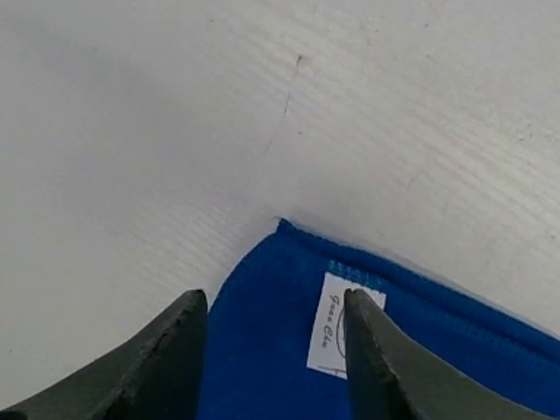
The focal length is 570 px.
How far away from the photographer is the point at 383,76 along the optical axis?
21.3 centimetres

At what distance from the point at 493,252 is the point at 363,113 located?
0.07 meters

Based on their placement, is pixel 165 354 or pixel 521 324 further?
pixel 521 324

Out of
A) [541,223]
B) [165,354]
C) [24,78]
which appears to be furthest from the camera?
[24,78]

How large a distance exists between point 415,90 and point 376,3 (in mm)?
35

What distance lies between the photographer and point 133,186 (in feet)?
0.76

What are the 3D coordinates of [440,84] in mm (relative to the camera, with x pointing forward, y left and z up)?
(211, -60, 47)

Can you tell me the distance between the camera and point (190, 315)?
12.5cm

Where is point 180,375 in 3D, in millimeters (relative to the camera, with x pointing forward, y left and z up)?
(110, 19, -32)

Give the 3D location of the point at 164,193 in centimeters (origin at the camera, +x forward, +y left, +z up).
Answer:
(22.9, 4.6, 0.6)

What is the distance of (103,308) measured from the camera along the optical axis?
0.24 metres

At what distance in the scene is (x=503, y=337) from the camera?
0.22 meters

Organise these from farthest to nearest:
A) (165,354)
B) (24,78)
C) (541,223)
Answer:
(24,78)
(541,223)
(165,354)

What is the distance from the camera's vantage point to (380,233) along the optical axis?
0.22 metres

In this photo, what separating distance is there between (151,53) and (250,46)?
0.129 feet

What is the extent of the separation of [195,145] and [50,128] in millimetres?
60

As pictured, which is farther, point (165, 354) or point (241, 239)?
point (241, 239)

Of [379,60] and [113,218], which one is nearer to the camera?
[379,60]

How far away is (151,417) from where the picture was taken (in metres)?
0.09

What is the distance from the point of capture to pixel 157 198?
0.23 meters

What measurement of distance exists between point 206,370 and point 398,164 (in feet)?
0.37

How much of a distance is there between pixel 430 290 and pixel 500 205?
1.65 inches

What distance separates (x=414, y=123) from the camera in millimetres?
214
